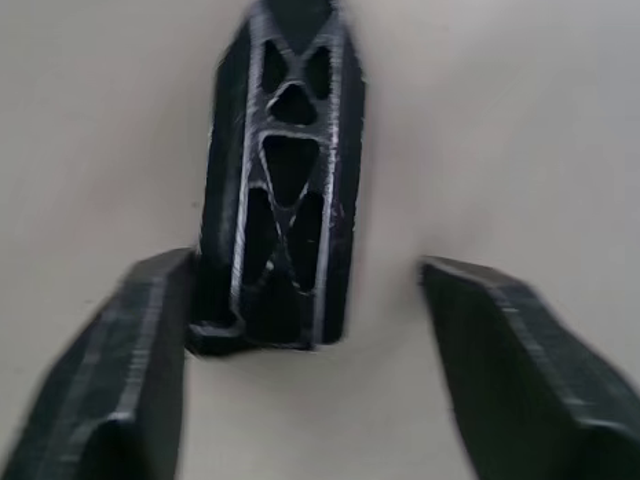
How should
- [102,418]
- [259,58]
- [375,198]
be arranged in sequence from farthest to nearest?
[375,198], [259,58], [102,418]

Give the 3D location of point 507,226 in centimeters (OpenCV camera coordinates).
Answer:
(3.7, -0.3, 10.9)

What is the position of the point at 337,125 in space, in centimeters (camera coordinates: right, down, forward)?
(0.3, -1.8, 8.7)

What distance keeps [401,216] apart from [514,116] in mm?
29

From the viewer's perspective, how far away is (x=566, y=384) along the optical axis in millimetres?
65

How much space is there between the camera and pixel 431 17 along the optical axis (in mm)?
105

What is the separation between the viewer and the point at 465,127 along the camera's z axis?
0.107 m

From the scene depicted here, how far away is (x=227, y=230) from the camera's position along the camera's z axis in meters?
0.089

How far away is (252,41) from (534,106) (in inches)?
2.25

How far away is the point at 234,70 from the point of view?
8.8cm

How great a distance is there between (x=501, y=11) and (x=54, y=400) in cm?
10.1

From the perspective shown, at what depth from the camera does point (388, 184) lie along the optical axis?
10.8cm

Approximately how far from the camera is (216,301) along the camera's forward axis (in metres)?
0.089

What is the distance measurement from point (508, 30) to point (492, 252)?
0.142 ft

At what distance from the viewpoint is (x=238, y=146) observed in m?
0.086

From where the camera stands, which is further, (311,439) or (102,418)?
(311,439)

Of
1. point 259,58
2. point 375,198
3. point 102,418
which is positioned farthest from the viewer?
point 375,198

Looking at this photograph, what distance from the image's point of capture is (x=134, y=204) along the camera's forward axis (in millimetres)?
105

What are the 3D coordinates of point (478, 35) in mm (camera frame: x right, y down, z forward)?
(31, -40, 105)

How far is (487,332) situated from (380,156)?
0.043 m

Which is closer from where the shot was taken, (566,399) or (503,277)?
(566,399)
